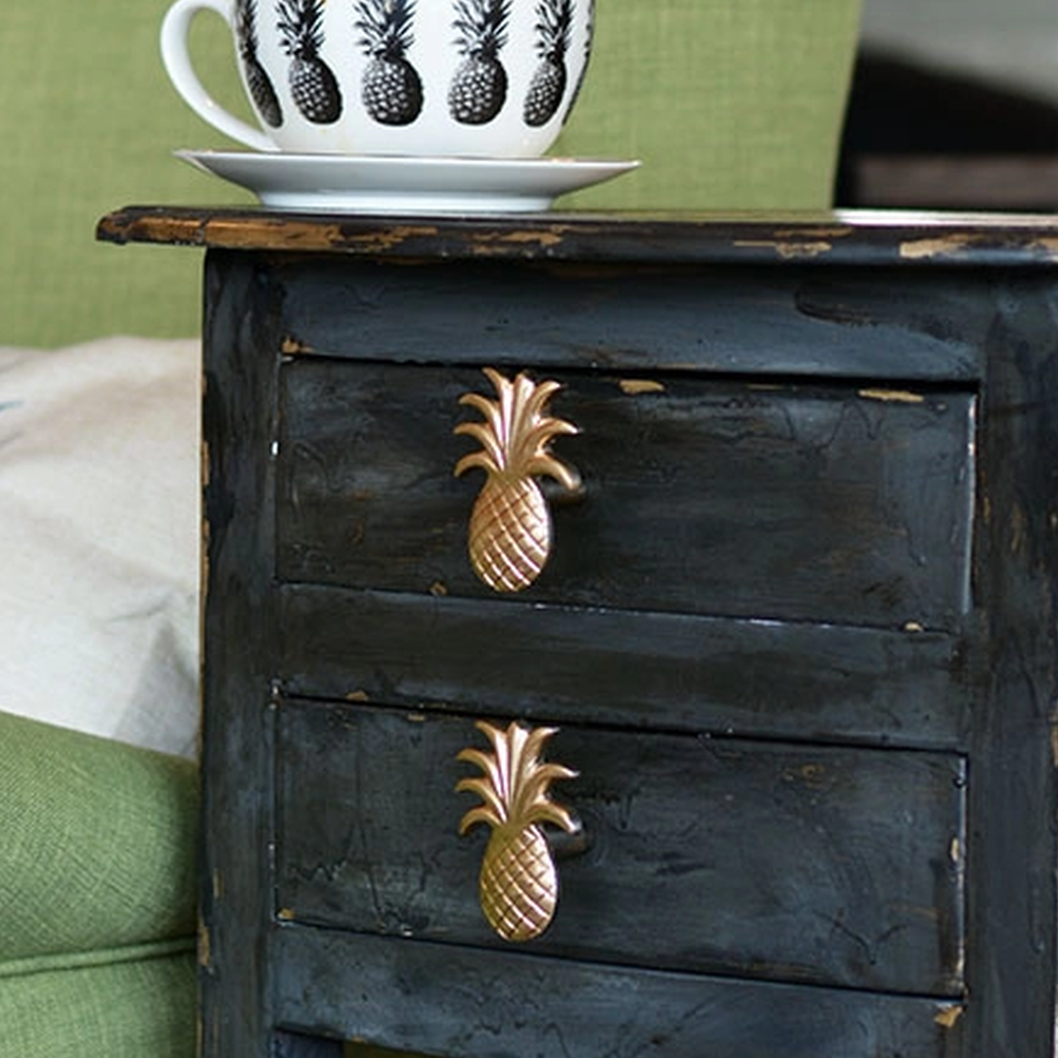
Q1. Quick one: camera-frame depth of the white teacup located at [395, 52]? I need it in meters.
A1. 1.725 meters

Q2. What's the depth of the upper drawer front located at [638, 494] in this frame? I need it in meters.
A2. 1.636 meters

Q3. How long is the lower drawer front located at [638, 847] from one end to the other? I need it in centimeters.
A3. 22.1 centimeters

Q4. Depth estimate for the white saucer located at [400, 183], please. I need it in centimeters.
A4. 171.9 centimeters

